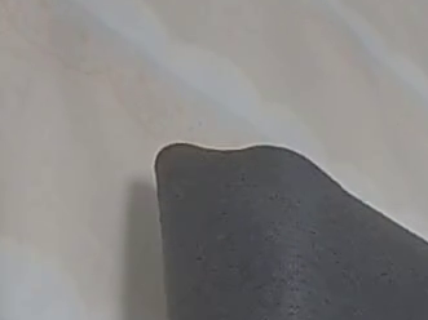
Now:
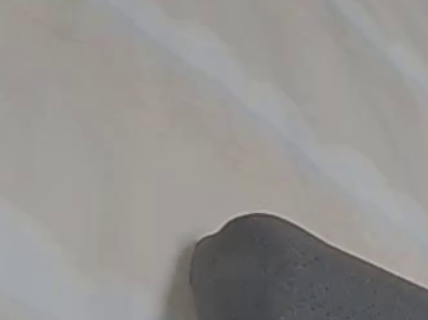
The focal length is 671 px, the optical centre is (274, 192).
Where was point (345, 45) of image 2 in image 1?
out of view
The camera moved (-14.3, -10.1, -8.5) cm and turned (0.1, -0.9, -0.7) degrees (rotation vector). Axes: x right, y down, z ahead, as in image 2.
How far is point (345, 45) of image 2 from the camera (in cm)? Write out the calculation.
In image 1: out of view, so can't triangulate
Depth by eye ≈ 22.5 cm
